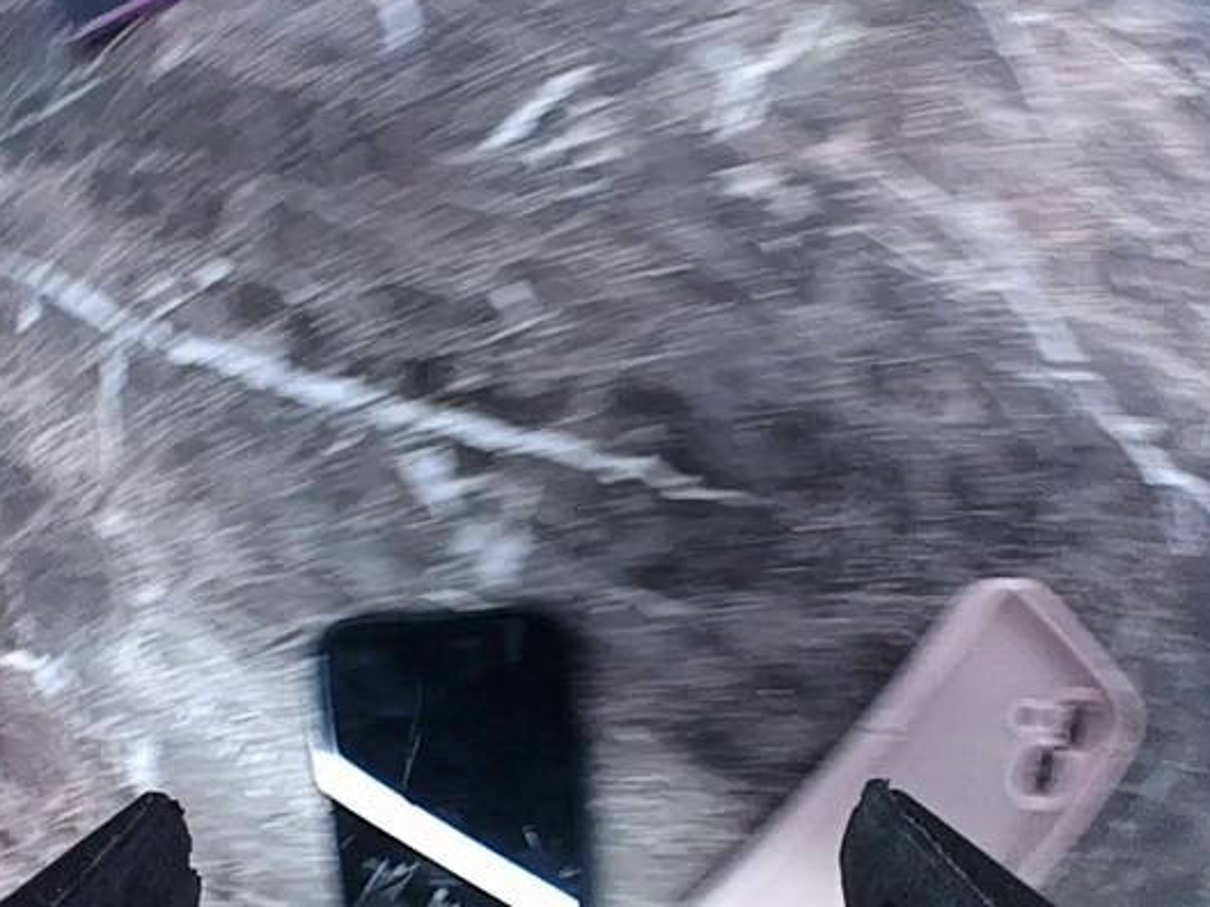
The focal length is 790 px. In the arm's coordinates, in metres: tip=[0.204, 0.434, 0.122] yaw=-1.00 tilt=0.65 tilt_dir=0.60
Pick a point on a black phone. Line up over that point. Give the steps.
Black phone: pixel (445, 736)
Going straight down, the gripper lands at: (532, 732)
Error right in the picture ≈ -0.023 m
Error up in the picture ≈ -0.002 m
Picture right, in the arm's axes = (cos(yaw), sin(yaw)) = (cos(-1.00), sin(-1.00)) = (0.540, -0.841)
Picture up, in the arm's axes = (-sin(yaw), cos(yaw)) = (0.841, 0.540)
Move = error right × picture right + error up × picture up = -0.023 × (0.540, -0.841) + (-0.002) × (0.841, 0.540) = (-0.014, 0.018) m
Goal = tip + move = (0.204, 0.434) + (-0.014, 0.018) = (0.190, 0.452) m
Distance to move = √((-0.014)² + 0.018²) = 0.023 m
Lined up to begin with (within 0.02 m)? 0.023 ≥ 0.02, so no
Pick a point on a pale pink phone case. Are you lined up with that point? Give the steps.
Pale pink phone case: pixel (1007, 722)
Going straight down, the gripper lands at: (532, 732)
Error right in the picture ≈ 0.140 m
Error up in the picture ≈ -0.008 m
Picture right, in the arm's axes = (cos(yaw), sin(yaw)) = (cos(-1.00), sin(-1.00)) = (0.540, -0.841)
Picture up, in the arm's axes = (-sin(yaw), cos(yaw)) = (0.841, 0.540)
Move = error right × picture right + error up × picture up = 0.140 × (0.540, -0.841) + (-0.008) × (0.841, 0.540) = (0.069, -0.122) m
Goal = tip + move = (0.204, 0.434) + (0.069, -0.122) = (0.273, 0.312) m
Distance to move = √(0.069² + (-0.122)²) = 0.140 m
Lined up (within 0.02 m)? 0.140 ≥ 0.02, so no
